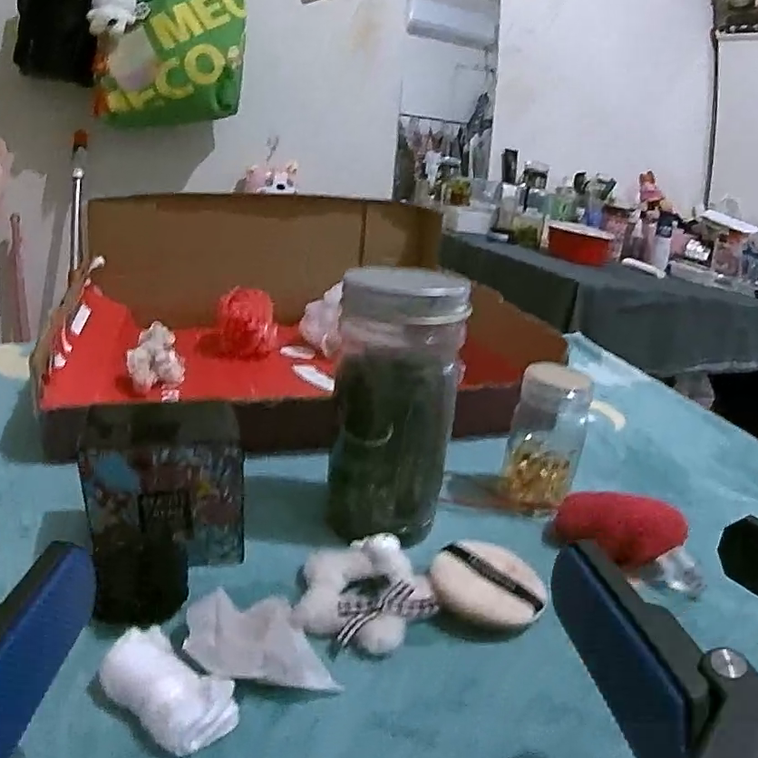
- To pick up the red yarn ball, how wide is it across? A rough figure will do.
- approx. 5 centimetres
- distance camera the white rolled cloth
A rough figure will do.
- approx. 15 centimetres
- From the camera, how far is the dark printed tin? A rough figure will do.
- approx. 21 centimetres
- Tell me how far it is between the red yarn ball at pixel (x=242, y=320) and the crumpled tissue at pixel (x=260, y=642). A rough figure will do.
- approx. 32 centimetres
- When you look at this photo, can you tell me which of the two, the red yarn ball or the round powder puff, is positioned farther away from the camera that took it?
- the red yarn ball
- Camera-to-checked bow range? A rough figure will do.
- approx. 20 centimetres
